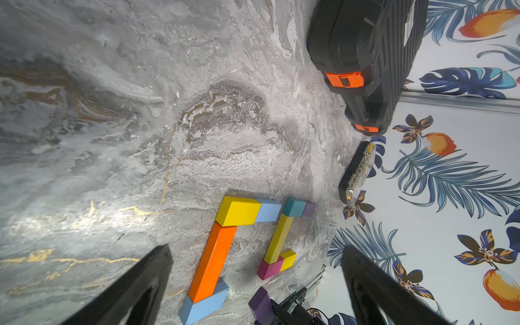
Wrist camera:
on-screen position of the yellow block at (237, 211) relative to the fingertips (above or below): above
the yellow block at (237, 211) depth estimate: 22.0 cm
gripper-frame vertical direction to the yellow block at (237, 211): down
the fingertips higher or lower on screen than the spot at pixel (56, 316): higher
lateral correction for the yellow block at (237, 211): left
